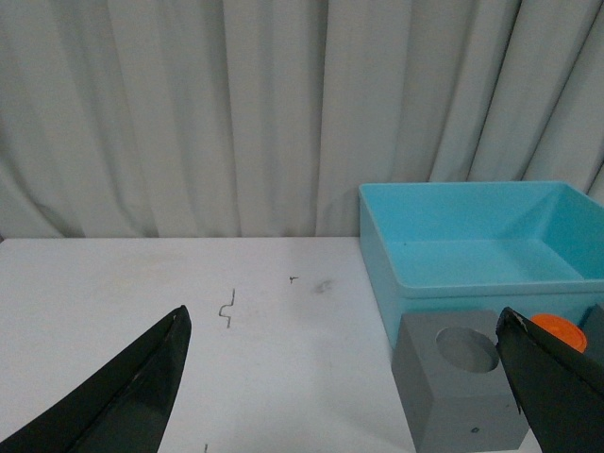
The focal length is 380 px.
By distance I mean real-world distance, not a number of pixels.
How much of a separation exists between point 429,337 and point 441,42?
1.182 feet

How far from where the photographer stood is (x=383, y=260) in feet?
1.367

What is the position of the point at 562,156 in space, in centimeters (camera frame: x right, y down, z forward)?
(37.9, -11.1, 54.4)

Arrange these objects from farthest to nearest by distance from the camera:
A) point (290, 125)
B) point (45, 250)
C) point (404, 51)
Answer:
point (45, 250), point (290, 125), point (404, 51)

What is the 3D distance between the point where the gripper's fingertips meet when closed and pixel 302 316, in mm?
374

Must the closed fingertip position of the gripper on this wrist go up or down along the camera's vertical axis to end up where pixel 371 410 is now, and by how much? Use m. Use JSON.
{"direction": "down", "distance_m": 0.149}

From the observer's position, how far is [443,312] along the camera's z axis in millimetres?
354

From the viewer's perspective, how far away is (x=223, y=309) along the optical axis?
1.573ft

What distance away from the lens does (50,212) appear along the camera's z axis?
1.989 feet

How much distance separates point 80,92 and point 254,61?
0.743 ft

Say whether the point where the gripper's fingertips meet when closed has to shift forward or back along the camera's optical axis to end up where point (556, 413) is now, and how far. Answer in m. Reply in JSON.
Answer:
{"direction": "back", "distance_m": 0.022}

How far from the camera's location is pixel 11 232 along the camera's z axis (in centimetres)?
61.4

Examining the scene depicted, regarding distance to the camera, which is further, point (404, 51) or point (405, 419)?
point (404, 51)

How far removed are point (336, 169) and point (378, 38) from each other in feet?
0.572

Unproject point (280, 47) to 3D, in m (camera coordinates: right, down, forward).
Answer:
(-0.025, -0.222, 0.452)

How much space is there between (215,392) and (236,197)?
0.959ft

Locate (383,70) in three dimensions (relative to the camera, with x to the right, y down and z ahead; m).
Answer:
(0.102, -0.201, 0.466)

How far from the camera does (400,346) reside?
1.191 ft

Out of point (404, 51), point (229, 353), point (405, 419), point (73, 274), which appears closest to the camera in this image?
point (405, 419)

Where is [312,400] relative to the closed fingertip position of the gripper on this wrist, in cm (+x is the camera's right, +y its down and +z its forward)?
(0.2, 14.4, 26.6)

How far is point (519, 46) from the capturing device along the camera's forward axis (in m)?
0.454

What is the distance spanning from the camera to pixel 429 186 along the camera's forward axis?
21.81 inches

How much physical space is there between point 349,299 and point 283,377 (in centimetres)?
14.5

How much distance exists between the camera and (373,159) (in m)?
0.536

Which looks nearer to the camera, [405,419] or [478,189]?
[405,419]

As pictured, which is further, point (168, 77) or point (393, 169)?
point (393, 169)

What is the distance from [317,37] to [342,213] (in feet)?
0.828
